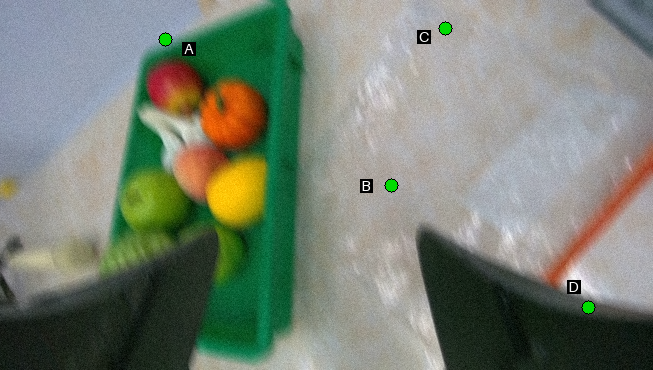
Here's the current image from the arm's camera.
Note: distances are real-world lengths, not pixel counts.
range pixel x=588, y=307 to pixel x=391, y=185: 26.6 cm.
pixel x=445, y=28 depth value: 34.1 cm.
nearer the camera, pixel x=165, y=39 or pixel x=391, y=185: Pixel x=391, y=185.
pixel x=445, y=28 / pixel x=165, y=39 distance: 47.9 cm.
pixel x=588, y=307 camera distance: 6.4 cm.
